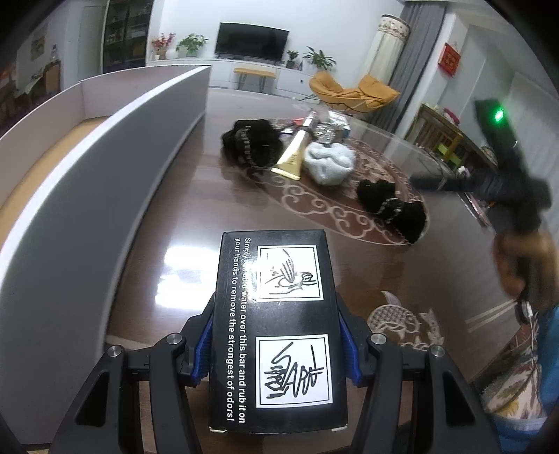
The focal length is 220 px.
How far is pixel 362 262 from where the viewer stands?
0.672ft

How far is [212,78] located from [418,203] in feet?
9.70

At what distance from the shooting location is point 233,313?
3.57 inches

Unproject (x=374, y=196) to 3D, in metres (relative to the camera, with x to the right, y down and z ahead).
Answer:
(0.124, -0.057, 0.241)

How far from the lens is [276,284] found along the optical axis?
9.9 centimetres

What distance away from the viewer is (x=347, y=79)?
2218mm

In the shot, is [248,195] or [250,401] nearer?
[250,401]

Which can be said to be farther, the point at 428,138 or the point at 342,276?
the point at 428,138

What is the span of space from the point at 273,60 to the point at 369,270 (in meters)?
3.05

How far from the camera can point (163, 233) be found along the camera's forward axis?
17.5cm

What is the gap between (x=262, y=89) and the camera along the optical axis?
2240 millimetres

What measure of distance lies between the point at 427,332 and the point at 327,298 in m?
0.17

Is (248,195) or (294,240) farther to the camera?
(248,195)

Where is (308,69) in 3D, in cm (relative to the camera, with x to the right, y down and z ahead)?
(46.2, -229.7, 215.4)

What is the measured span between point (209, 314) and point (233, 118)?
374mm

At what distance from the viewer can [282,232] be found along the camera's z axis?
116 mm

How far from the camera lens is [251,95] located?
488 millimetres
